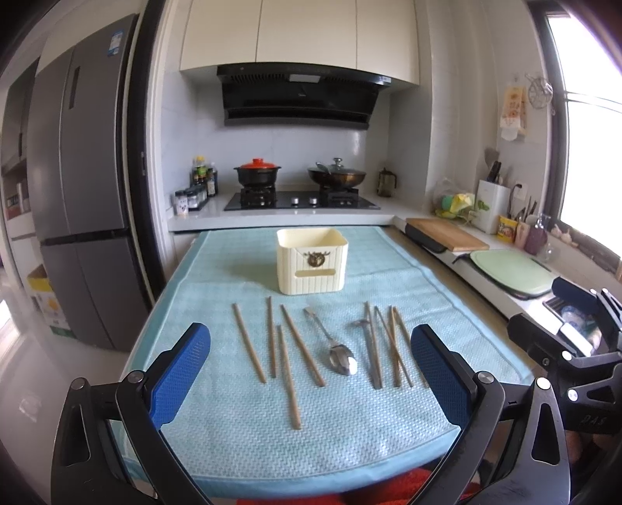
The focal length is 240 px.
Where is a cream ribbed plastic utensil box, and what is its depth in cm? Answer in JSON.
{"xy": [311, 256], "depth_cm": 53.1}
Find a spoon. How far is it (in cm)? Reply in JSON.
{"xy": [344, 363], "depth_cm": 37.2}
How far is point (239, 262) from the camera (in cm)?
71.1
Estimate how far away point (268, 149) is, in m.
1.365
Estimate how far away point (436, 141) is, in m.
1.011
